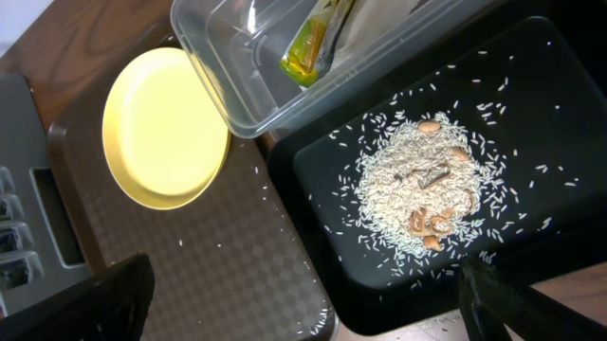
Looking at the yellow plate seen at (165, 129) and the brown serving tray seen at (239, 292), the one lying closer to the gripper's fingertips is the brown serving tray.
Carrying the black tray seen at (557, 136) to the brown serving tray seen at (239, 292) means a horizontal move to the left in the frame.
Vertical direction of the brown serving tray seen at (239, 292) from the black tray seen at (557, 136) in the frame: down
